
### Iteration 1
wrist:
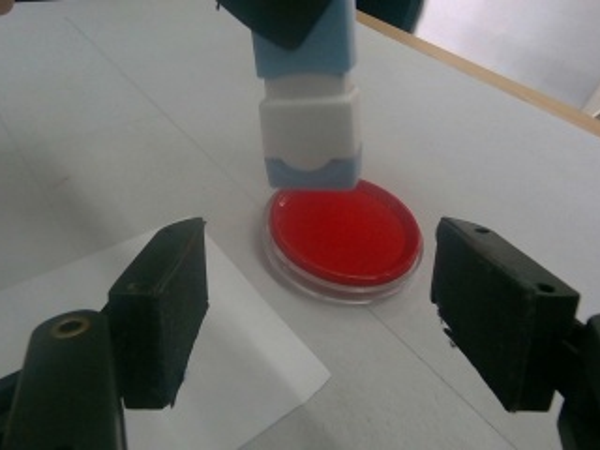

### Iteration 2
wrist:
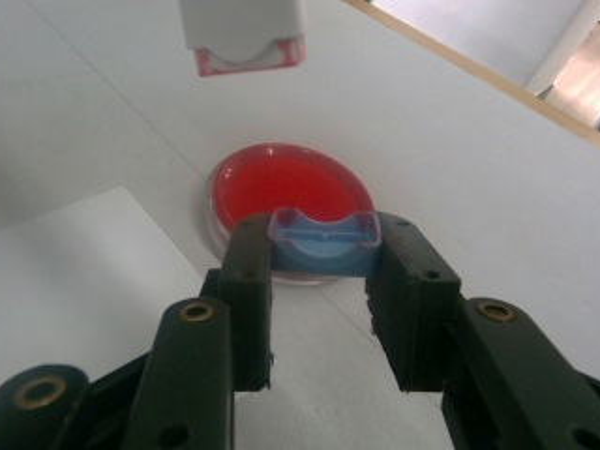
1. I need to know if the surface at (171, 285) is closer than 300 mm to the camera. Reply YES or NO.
YES.
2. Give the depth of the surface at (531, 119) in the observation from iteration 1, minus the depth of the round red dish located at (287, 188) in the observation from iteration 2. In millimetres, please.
161
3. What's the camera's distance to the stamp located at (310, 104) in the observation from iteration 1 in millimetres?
79
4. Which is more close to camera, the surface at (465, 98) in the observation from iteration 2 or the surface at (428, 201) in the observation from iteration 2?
surface at (428, 201) in the observation from iteration 2
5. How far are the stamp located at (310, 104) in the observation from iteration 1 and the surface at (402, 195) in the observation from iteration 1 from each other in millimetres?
179
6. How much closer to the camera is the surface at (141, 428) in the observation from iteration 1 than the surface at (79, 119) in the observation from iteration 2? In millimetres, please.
74
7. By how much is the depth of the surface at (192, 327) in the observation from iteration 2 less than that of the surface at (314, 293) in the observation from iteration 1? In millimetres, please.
123
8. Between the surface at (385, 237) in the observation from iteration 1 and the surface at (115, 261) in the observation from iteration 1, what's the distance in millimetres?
127
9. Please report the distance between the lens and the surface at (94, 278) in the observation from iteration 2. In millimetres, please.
149
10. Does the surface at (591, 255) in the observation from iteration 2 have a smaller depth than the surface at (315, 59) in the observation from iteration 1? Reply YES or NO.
NO.
